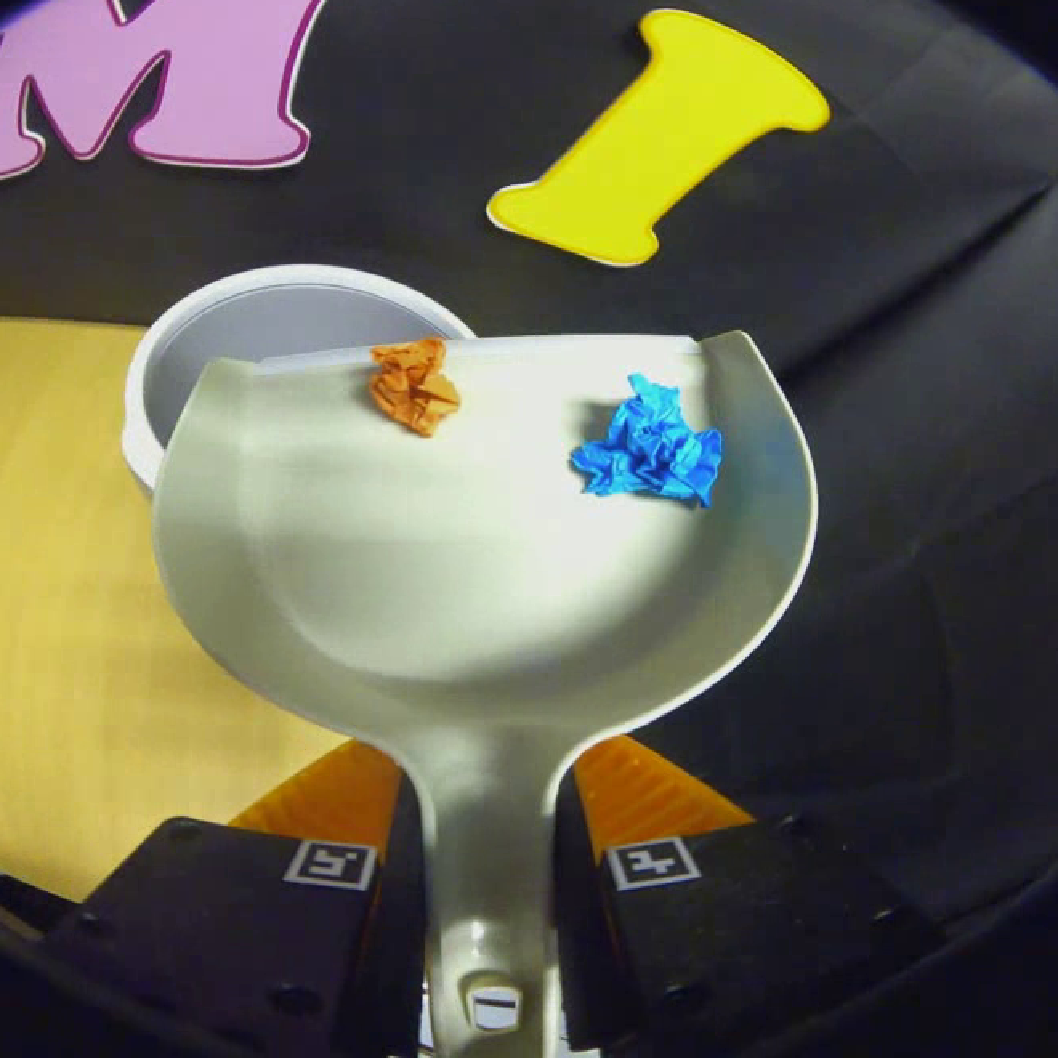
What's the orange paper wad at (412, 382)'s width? 29 mm
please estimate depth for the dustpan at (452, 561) 165 mm
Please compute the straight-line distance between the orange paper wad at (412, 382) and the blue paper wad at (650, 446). 87 mm
